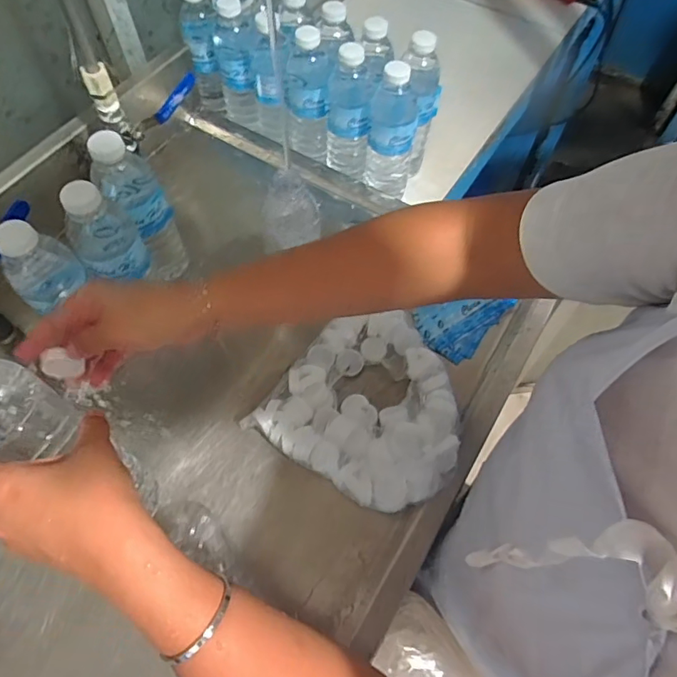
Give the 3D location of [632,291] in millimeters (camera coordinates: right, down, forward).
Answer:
(187, -30, 315)

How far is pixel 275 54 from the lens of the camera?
2.197ft

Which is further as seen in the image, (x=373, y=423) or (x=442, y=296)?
(x=373, y=423)

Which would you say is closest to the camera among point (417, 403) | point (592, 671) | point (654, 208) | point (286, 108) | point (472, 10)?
point (592, 671)

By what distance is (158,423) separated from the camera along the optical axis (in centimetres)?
54.3

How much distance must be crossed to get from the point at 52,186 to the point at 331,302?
0.453 meters

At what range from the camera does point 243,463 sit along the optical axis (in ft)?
1.764

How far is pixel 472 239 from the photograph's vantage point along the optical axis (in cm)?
37.6

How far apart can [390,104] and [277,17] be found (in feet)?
0.662

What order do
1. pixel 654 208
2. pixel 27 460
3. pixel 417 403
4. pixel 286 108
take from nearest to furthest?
pixel 654 208 < pixel 27 460 < pixel 417 403 < pixel 286 108

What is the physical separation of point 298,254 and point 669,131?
2.101 ft

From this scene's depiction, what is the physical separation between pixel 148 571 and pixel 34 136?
623mm

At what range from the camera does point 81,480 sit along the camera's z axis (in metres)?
0.298

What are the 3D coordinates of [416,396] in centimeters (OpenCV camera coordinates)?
(8.6, 6.4, 55.0)

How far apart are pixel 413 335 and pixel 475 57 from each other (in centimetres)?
69.2

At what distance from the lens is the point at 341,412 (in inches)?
21.40

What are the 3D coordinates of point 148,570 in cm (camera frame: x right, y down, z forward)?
(-10.7, 13.1, 28.1)

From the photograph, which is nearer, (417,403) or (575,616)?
(575,616)

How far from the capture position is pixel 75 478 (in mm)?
299

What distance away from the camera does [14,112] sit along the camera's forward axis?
0.626 m

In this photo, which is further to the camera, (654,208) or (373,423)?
(373,423)

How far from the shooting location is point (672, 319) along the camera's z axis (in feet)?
0.851

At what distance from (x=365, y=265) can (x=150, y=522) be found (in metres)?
0.234
